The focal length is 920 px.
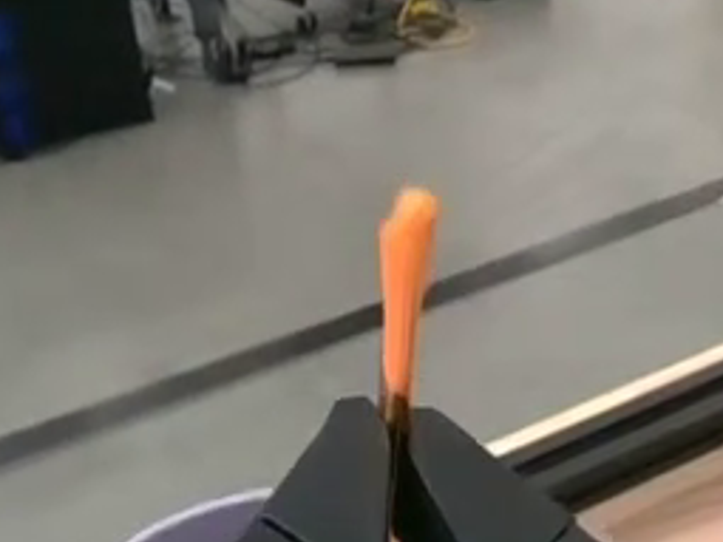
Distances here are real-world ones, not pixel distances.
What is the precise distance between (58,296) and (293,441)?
0.707m

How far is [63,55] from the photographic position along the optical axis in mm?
2394

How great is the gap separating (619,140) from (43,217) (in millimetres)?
1433

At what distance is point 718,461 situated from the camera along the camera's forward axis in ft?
1.062

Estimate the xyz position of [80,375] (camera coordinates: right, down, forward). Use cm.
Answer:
(-53.7, 20.0, 172.0)

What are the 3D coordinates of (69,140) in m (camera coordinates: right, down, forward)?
(-0.818, -0.364, 2.523)

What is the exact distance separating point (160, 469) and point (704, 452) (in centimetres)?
129.2

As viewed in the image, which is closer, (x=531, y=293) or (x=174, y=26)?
(x=531, y=293)

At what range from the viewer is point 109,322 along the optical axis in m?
1.851

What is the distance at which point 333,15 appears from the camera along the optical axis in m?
3.150

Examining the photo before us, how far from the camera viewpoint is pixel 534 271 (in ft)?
6.242

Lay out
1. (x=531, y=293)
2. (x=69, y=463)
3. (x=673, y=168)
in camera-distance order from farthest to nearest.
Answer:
(x=673, y=168) → (x=531, y=293) → (x=69, y=463)

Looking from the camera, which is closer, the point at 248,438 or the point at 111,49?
the point at 248,438

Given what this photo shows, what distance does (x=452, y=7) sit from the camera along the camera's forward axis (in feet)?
10.390

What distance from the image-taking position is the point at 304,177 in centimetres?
229.1

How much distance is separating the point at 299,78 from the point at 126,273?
1040 mm

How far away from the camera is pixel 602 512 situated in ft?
1.010

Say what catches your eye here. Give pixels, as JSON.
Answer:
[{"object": "orange-tipped paintbrush", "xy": [406, 282]}]
